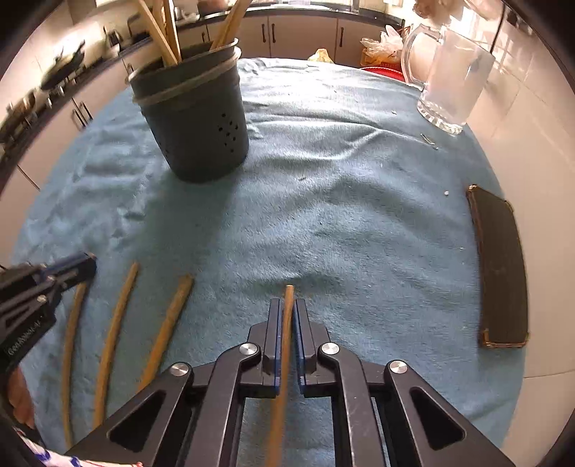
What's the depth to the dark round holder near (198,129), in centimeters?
12.6 centimeters

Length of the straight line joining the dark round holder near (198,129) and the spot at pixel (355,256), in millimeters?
137 millimeters

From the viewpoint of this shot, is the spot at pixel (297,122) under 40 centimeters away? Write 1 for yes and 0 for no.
1

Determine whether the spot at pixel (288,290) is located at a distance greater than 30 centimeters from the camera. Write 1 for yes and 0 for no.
0

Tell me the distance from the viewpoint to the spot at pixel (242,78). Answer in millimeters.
261 millimeters

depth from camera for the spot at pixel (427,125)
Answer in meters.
0.213 meters

